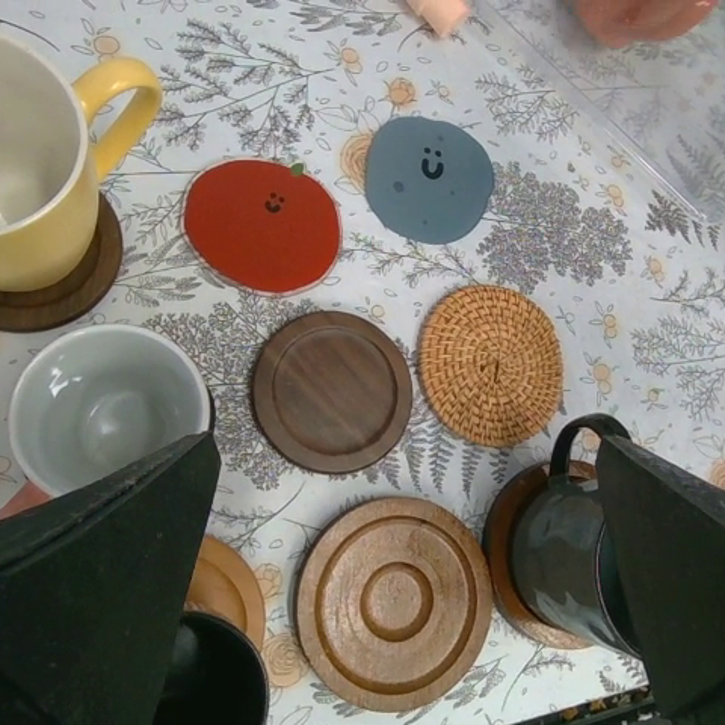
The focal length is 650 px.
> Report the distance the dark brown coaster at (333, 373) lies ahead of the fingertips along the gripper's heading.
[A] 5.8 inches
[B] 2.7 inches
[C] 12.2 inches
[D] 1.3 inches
A
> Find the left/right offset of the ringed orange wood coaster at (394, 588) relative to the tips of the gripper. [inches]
0.3 inches left.
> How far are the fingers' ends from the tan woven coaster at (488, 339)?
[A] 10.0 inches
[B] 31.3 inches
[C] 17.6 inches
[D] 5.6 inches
A
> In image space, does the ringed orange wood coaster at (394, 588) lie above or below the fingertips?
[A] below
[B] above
A
